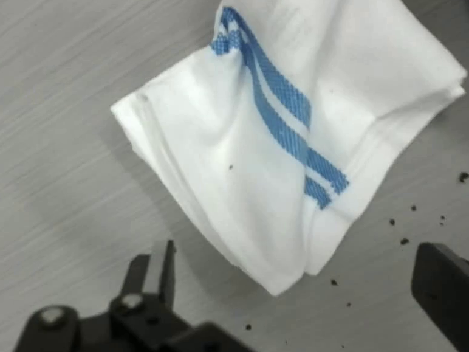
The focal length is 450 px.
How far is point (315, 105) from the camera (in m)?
0.237
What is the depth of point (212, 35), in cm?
23.8
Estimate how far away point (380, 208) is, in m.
0.281
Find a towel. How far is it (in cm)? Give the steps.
Position in the image: (271, 127)
Opposite edges: (214, 32), (376, 190)
Apparent span = √((376 − 214)² + (190 − 32)²) = 226 px
Actual span ≈ 12.7 cm
Distance = focal length × actual span / apparent span = 450 × 12.7 / 226 = 25.3 cm
